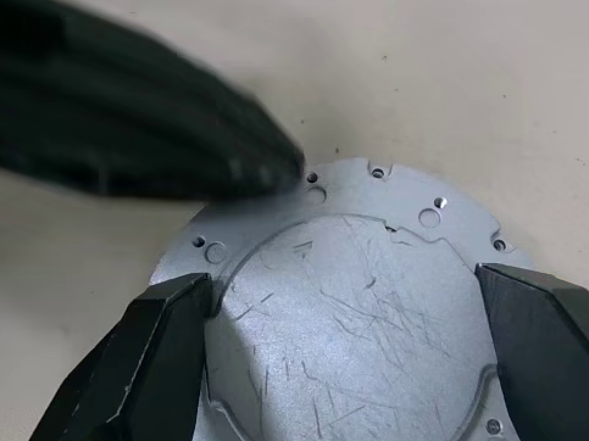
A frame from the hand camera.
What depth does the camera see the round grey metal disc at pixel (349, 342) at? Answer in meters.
0.097

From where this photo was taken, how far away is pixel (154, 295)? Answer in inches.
3.3

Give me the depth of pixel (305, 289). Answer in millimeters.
102

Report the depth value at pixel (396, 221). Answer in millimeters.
109

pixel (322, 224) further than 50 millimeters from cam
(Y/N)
Y.

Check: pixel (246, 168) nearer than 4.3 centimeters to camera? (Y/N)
N.

